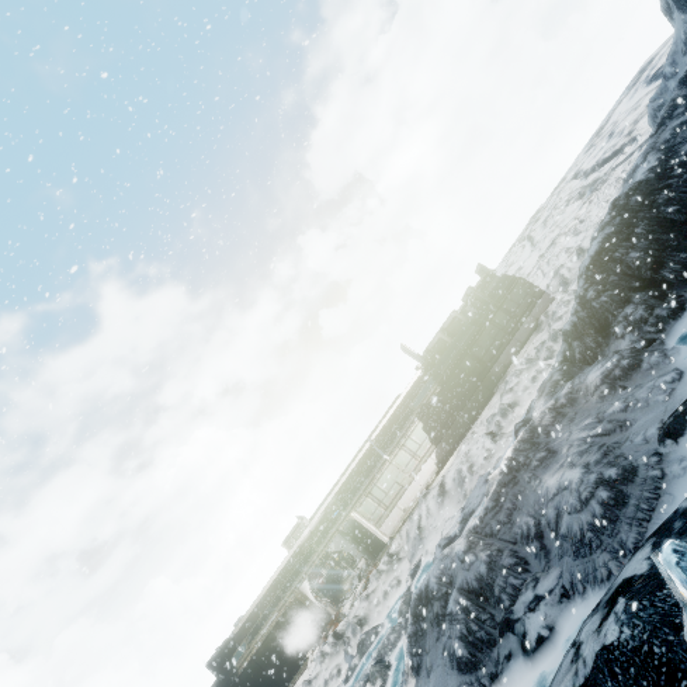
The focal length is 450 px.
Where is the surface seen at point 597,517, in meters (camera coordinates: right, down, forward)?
(5.04, 3.43, 8.91)

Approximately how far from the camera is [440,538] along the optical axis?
21294 mm

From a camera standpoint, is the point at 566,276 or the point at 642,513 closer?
the point at 642,513

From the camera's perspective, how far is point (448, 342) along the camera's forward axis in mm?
30581

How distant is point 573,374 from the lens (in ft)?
51.9

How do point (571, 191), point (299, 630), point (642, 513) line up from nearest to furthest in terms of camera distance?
1. point (642, 513)
2. point (299, 630)
3. point (571, 191)

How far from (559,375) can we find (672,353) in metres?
4.49

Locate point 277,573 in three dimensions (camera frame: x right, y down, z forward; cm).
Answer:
(-446, 1576, 3085)

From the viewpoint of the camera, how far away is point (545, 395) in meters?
15.9

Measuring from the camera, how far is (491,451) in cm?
2170

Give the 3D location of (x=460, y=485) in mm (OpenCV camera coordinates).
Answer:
(5829, 7027, 22349)

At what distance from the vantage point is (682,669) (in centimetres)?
462

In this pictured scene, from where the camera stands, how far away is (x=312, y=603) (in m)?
27.0

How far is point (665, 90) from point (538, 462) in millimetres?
30261

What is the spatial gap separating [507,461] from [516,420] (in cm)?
1001

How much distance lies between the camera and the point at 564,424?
1309 centimetres

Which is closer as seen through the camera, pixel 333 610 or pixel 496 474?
pixel 496 474

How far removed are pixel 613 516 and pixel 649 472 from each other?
1145mm

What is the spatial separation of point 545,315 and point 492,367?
4.55 meters

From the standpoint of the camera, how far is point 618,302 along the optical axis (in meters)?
15.0

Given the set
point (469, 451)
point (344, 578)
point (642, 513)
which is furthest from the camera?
point (344, 578)

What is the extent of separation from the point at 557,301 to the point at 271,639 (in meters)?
27.0

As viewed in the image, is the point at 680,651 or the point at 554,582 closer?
the point at 680,651
